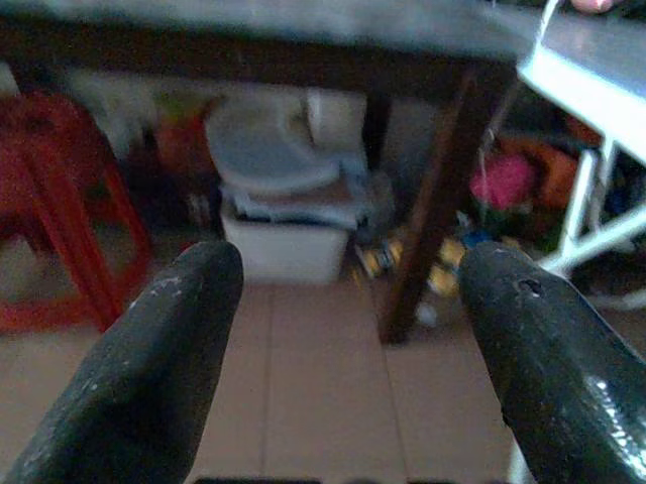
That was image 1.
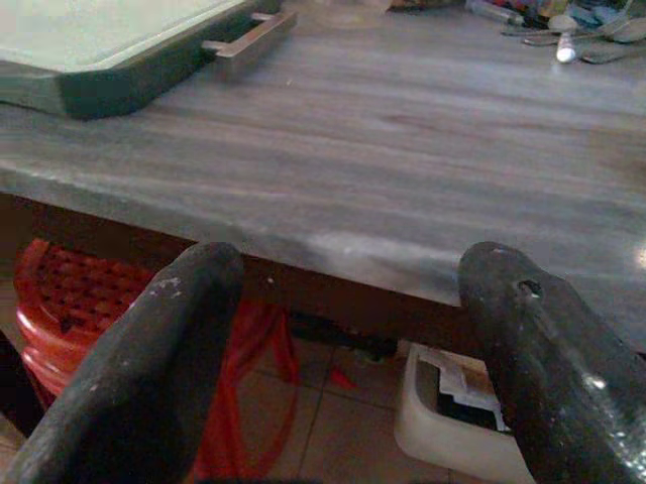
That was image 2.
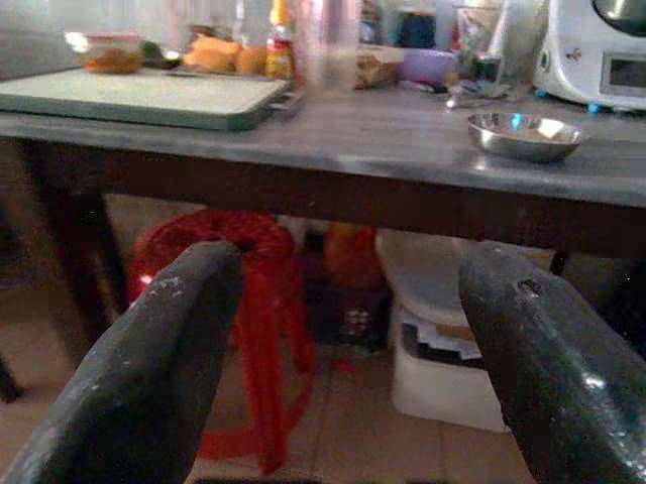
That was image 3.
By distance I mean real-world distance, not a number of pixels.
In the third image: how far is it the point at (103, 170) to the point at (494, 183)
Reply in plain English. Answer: distance from the point at (103, 170) to the point at (494, 183) is roughly 43.6 cm
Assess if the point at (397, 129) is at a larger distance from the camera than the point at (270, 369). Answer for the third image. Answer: no
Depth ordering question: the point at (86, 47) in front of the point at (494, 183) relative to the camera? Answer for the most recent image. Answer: no
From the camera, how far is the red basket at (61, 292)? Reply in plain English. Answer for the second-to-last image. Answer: The z-distance from the camera to the red basket at (61, 292) is 40.1 cm.
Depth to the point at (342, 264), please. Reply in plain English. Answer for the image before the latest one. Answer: The camera sees the point at (342, 264) at a depth of 15.3 cm.
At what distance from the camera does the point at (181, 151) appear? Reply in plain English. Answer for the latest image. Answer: Along the camera's viewing axis, the point at (181, 151) is 44.5 cm out.
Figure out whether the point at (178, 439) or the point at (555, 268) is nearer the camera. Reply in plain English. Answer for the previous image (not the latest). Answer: The nearer to the camera, of the point at (555, 268) and the point at (178, 439), is the point at (178, 439).
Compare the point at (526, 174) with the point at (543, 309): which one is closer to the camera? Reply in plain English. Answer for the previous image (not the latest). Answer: When the point at (526, 174) and the point at (543, 309) are compared by distance to the camera, the closer is the point at (543, 309).
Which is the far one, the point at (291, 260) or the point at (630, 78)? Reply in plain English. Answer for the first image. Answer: Between the point at (291, 260) and the point at (630, 78), the greater distance from the camera belongs to the point at (291, 260).
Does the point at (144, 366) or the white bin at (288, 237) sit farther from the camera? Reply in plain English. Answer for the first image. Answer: Of the pair the point at (144, 366) and the white bin at (288, 237), the one farther out is the white bin at (288, 237).
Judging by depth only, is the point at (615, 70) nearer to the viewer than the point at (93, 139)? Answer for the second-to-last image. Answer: no
